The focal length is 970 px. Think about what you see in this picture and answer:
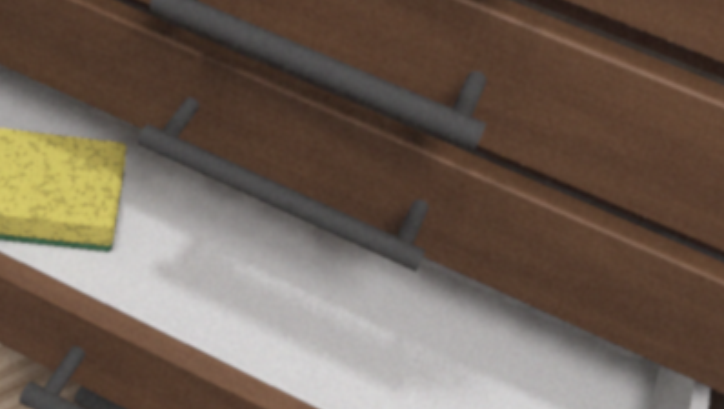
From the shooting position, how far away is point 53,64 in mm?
480

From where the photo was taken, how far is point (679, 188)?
398 millimetres

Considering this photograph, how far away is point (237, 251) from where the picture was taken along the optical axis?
1.829 feet

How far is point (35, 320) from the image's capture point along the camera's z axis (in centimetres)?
45.6

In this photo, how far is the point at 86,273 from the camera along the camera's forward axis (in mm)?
525

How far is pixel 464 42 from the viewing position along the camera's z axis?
0.38m

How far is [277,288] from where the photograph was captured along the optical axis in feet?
1.80
